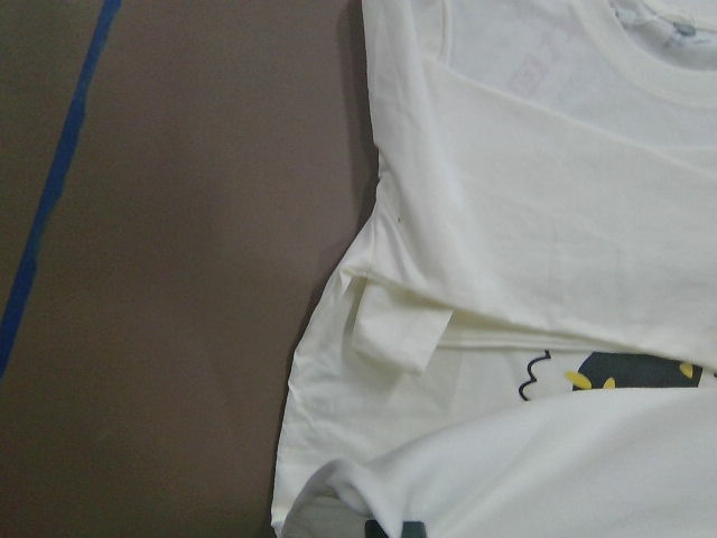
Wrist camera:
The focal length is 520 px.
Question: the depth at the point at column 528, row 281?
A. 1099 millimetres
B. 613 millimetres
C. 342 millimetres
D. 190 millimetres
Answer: C

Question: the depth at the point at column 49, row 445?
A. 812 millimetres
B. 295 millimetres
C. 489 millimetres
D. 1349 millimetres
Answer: B

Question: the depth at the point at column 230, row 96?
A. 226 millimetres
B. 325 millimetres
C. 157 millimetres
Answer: B

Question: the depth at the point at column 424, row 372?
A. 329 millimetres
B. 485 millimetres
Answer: A

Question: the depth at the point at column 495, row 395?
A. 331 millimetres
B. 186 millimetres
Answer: A

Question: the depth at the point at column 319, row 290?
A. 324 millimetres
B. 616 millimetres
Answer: A

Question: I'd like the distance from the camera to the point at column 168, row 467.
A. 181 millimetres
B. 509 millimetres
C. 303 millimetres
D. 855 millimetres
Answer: C

